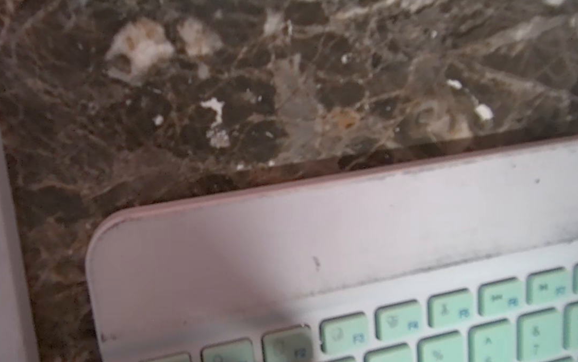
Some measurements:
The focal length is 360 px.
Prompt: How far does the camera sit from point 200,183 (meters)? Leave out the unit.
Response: 0.09

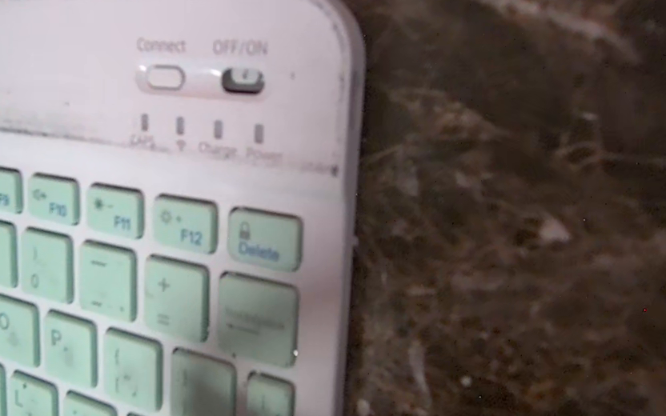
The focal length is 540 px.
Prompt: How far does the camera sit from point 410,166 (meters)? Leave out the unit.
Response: 0.09

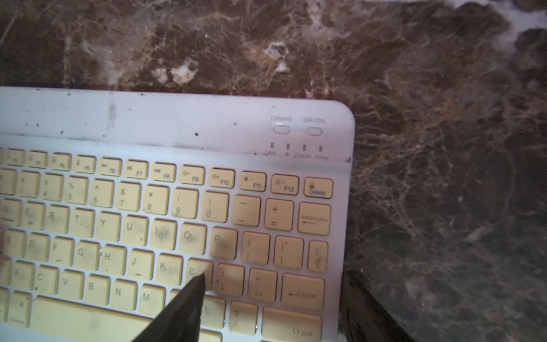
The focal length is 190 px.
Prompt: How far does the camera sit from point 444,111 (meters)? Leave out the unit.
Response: 0.09

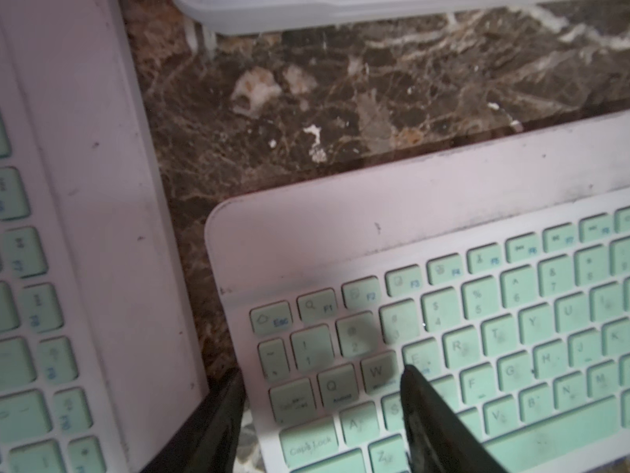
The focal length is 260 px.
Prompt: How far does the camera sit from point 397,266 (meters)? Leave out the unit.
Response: 0.10

